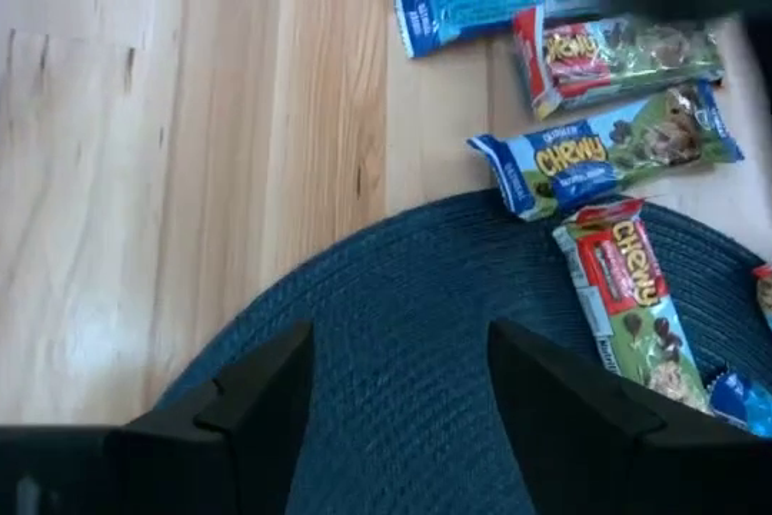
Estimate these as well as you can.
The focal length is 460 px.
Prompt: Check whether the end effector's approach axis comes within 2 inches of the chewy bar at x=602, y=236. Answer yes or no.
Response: No

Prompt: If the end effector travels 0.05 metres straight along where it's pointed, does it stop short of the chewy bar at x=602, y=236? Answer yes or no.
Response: Yes

